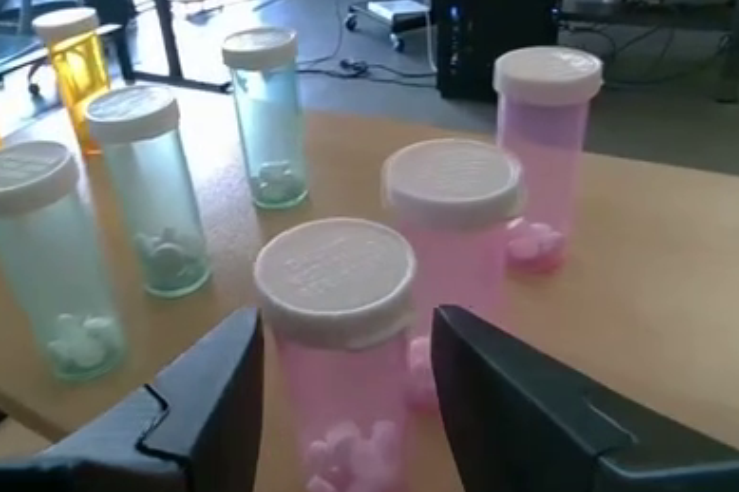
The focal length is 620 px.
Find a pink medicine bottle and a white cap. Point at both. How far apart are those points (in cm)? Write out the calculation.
Pink medicine bottle: at (453, 177), depth ≈ 11.5 cm
White cap: at (335, 264), depth ≈ 10.8 cm
Difference in the image plane ≈ 2.7 cm
Depth difference = 11.5 - 10.8 = 0.7 cm
Distance = √(difference in the image plane² + depth difference²) = √(2.7² + 0.7²) = 2.8 cm
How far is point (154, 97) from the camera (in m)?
0.17
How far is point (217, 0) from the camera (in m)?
4.16
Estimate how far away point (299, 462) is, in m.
0.14
